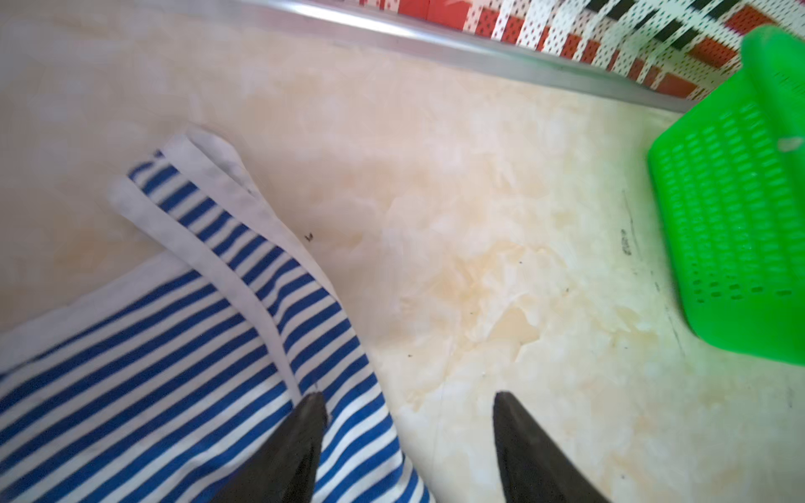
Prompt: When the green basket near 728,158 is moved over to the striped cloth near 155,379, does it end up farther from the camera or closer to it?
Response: closer

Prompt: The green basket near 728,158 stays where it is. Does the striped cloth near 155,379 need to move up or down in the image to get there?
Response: up

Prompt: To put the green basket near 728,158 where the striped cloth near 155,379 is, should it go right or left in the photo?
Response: left

